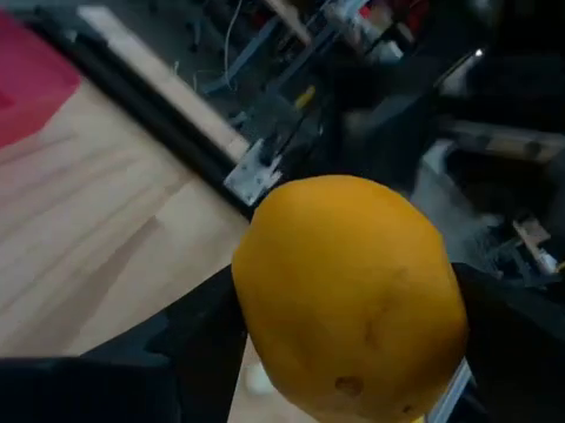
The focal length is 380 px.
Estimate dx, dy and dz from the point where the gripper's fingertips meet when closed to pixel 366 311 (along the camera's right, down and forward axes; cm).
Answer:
(-0.3, 0.0, -3.1)

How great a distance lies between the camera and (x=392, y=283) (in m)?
0.076

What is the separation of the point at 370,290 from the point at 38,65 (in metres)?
0.416

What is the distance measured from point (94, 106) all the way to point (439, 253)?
1.595 feet

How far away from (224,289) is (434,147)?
130mm

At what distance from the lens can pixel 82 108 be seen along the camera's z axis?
457 mm

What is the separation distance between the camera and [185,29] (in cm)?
308.1

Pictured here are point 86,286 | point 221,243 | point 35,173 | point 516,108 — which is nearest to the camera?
point 516,108

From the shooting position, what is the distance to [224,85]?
2.859 m

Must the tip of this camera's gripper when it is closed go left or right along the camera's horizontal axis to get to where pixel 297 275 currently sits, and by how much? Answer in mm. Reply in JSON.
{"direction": "left", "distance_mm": 17}

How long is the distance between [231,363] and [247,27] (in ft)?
11.420

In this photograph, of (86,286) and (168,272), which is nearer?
(86,286)

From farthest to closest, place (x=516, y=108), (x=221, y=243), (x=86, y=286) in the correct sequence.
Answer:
(x=221, y=243)
(x=86, y=286)
(x=516, y=108)

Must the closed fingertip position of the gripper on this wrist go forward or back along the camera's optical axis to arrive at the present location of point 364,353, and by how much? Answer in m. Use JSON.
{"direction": "back", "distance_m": 0.031}

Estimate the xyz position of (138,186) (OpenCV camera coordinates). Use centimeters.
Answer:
(-15.9, -2.8, 44.0)

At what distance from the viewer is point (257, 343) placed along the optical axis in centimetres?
8.9

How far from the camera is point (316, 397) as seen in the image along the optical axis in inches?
3.29

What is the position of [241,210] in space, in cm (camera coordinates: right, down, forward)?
(-5.5, -0.1, 53.7)

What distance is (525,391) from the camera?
67 mm

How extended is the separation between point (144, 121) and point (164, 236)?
7.02 inches

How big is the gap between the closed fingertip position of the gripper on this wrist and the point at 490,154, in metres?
0.097

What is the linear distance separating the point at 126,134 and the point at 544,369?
495 mm

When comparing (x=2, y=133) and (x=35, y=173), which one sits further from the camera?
(x=35, y=173)

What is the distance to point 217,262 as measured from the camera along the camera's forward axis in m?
0.448

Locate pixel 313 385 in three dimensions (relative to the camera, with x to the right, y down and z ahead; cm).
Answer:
(0.7, 3.8, 8.2)

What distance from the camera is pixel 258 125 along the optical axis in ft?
9.008

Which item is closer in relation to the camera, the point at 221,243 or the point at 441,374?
the point at 441,374
